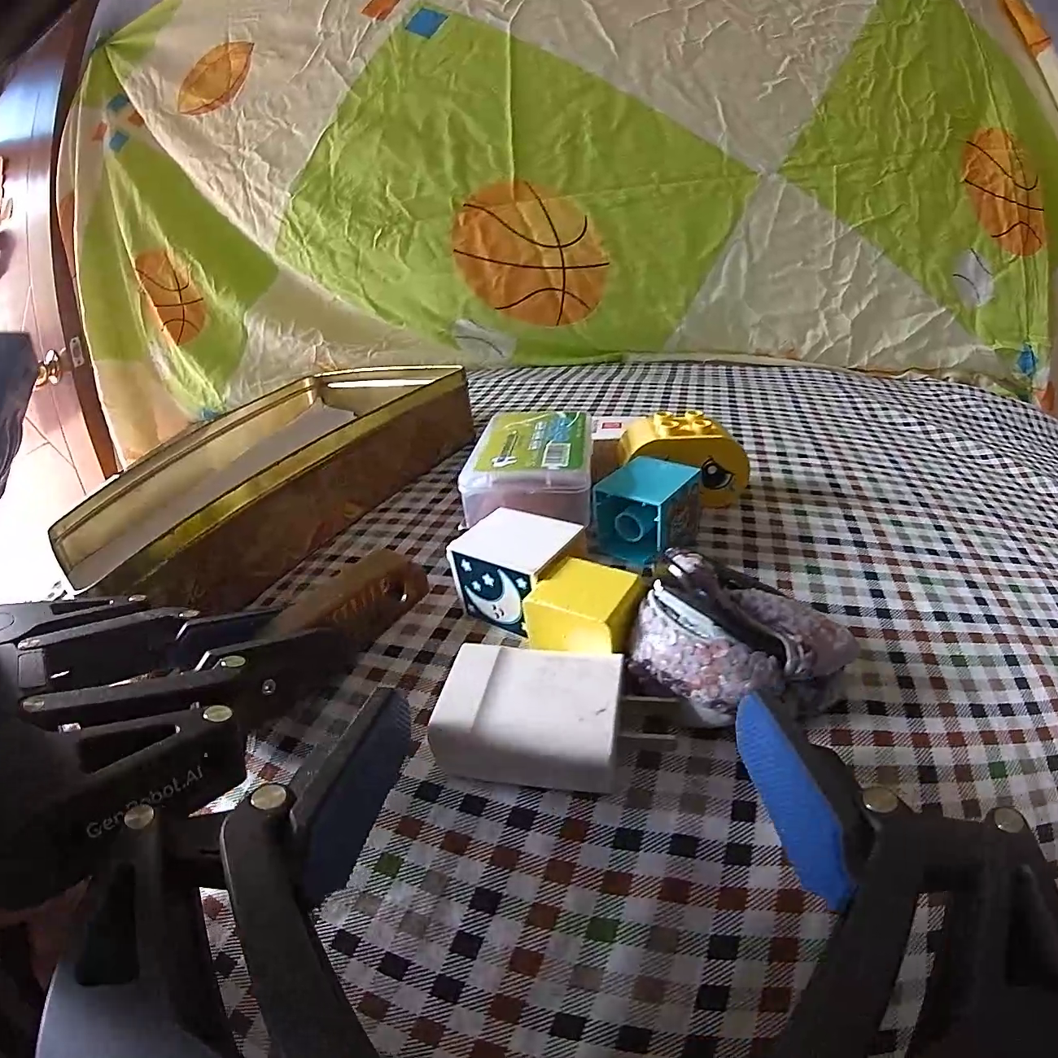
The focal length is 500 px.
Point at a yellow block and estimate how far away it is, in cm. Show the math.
Pixel: (579, 607)
Edges: (528, 595), (633, 623)
Size in the image = √((633 - 528)² + (623 - 595)²) = 109 px
Real size ≈ 3.2 cm
Depth = focal length · real size / size in the image = 500 · 3.2 / 109 = 14.7 cm
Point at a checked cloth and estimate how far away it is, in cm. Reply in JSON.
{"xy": [933, 570], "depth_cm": 18.0}
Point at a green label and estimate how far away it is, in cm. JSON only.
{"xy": [530, 465], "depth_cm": 19.0}
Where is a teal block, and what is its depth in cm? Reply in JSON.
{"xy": [644, 509], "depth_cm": 18.9}
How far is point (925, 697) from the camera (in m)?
0.127
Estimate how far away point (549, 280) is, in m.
0.432
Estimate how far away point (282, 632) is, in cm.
14.0
